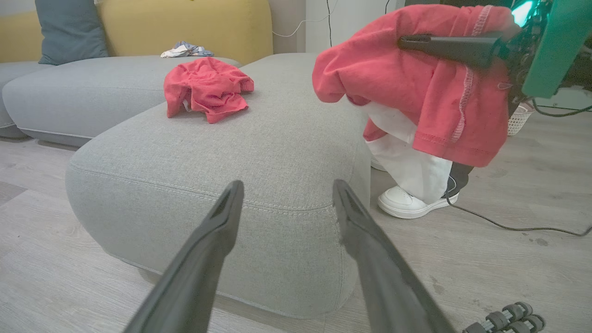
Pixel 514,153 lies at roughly 100 cm from the camera.
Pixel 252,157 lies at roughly 35 cm from the camera.
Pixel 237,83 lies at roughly 47 cm from the camera.
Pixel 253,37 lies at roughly 121 cm from the camera.
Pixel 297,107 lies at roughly 47 cm from the camera.
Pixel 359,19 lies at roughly 133 cm from the camera.
